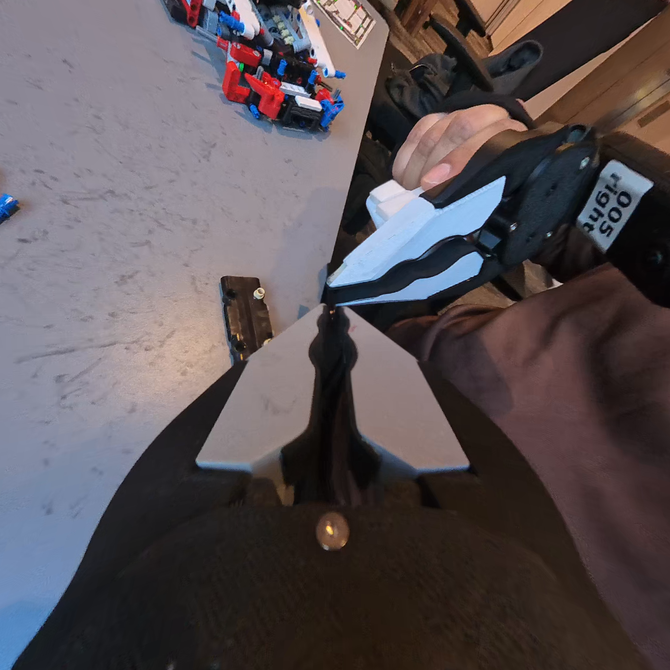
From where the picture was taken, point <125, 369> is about 5 in away.
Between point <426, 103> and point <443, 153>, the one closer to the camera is point <443, 153>.
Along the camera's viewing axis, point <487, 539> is 2 in out.
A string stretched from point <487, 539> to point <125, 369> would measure 6 in.
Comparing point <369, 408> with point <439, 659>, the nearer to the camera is point <439, 659>.
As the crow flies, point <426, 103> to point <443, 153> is 40 in.
